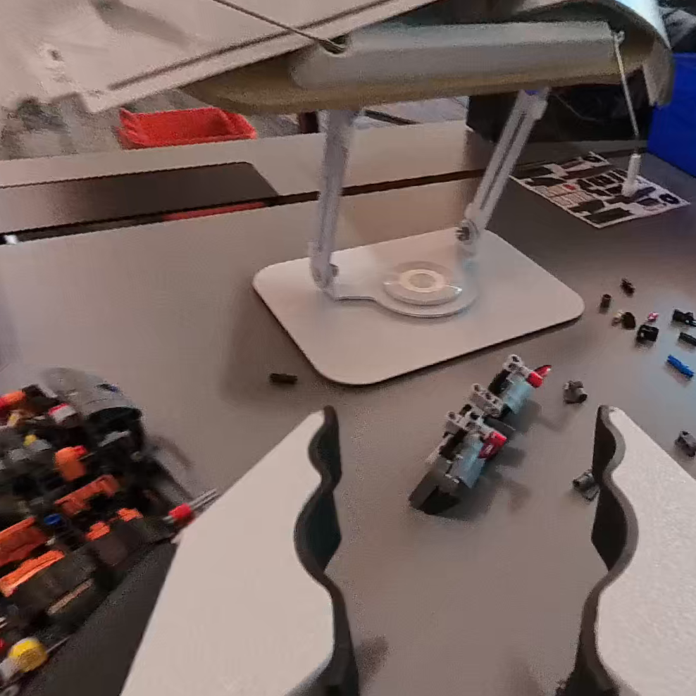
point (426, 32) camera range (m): 0.310
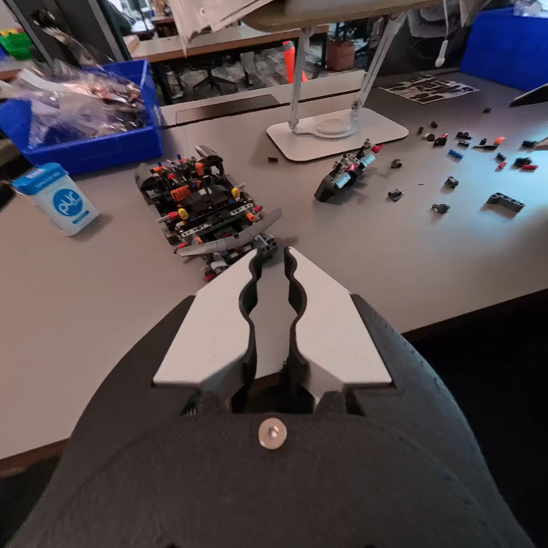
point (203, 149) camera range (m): 0.328
